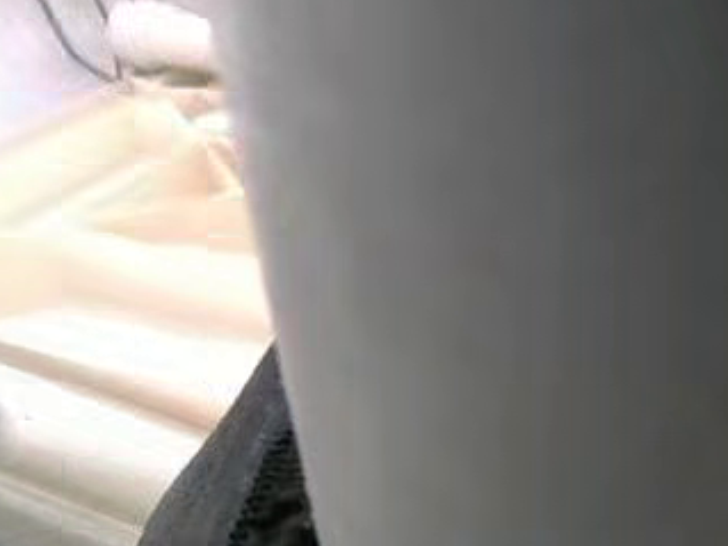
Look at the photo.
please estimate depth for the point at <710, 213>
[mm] 48
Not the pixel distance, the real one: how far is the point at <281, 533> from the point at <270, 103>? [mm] 30
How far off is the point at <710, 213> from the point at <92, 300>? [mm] 372
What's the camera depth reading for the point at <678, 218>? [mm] 48
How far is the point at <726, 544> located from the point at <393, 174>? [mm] 31
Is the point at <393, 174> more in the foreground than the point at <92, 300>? Yes
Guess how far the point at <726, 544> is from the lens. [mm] 58
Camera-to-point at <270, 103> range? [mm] 57
